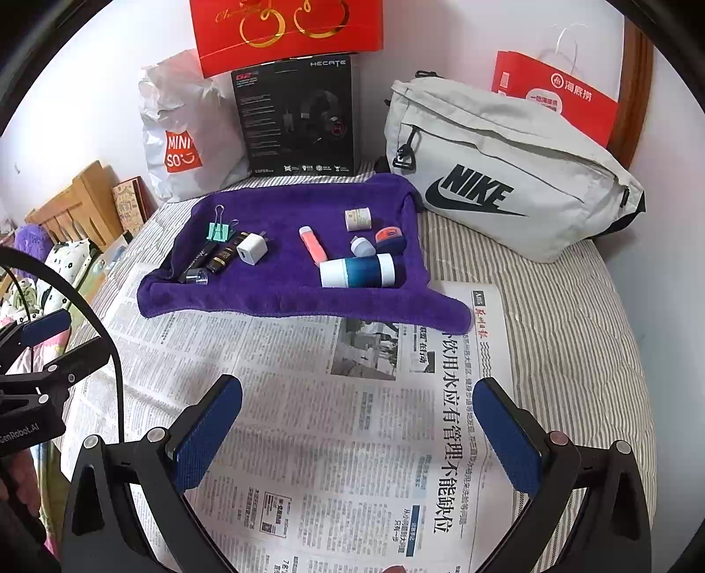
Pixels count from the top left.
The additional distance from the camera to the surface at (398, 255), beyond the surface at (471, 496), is 16.0 cm.
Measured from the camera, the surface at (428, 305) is 25.1 cm away.
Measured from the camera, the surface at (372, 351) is 26.0 cm away.
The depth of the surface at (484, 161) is 28.9 cm.
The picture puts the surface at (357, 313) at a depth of 27.0 cm.
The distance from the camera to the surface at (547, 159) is 24.5 cm.
